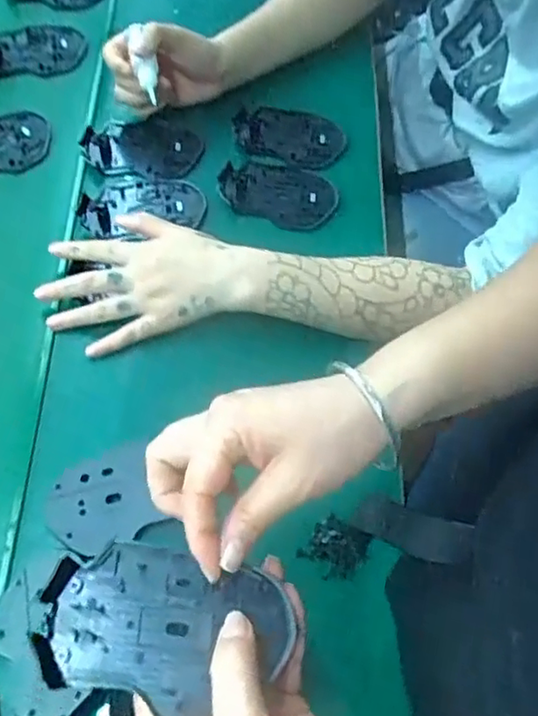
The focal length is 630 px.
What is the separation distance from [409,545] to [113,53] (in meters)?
0.51

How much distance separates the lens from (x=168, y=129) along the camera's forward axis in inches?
25.62

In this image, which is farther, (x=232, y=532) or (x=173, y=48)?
(x=173, y=48)

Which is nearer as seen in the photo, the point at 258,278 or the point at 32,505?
the point at 32,505

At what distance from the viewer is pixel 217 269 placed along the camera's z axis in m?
0.54

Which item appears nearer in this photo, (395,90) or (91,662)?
(91,662)

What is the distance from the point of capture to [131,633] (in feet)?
0.98

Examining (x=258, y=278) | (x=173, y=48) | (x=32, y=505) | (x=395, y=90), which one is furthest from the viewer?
(x=395, y=90)

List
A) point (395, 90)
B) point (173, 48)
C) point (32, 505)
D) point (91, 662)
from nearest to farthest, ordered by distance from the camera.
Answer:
point (91, 662)
point (32, 505)
point (173, 48)
point (395, 90)

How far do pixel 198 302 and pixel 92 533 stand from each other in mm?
204

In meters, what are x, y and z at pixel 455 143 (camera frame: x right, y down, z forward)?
(0.231, -0.267, 0.791)

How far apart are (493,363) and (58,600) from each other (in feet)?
0.79

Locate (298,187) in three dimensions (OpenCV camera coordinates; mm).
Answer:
(30, -173, 642)

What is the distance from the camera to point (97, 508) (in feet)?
1.56

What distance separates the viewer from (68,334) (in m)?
0.55

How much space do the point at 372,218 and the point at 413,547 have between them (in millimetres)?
382

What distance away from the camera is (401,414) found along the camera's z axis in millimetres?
306

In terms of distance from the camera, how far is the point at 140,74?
1.903 feet

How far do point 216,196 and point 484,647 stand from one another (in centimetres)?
45.0

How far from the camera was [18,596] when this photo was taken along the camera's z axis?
0.45 meters

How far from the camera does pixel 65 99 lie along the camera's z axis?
2.154 ft

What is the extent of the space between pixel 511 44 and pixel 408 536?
0.52 m

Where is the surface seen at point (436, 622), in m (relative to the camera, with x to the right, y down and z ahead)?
(0.098, 0.155, 0.374)
